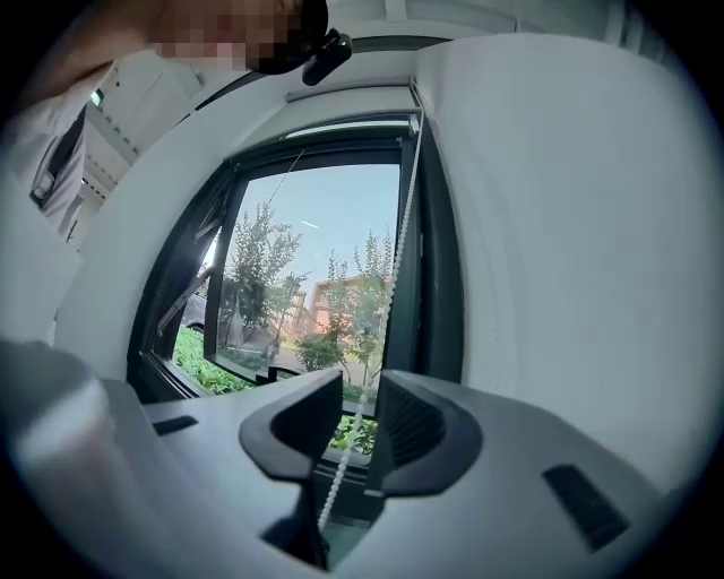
Q1. In this photo, does the spot at pixel 279,234 lie less than 120 cm from the point the shot was taken from?
A1. Yes

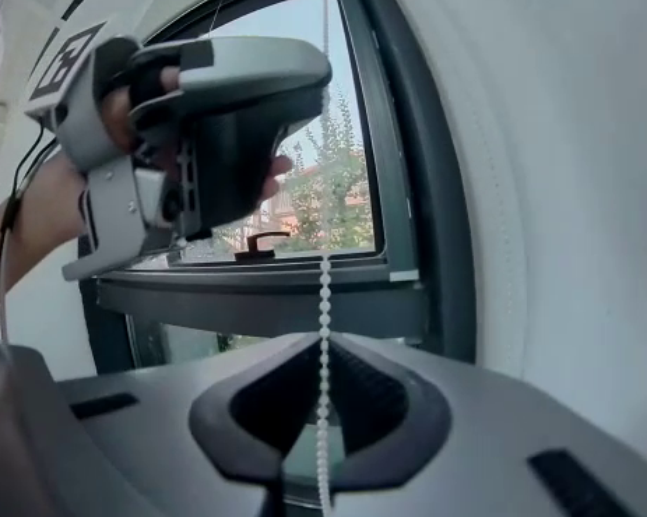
Q2. In this photo, does the spot at pixel 431,301 lie less than 50 cm from the point the shot was taken from?
A2. Yes

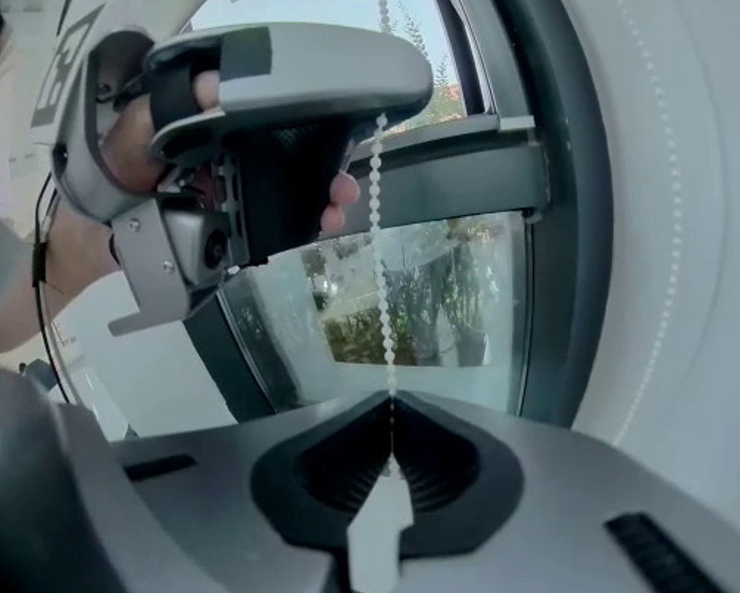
Q3. In this photo, does the spot at pixel 191,237 lie less than 5 cm from the point the shot was taken from?
A3. No

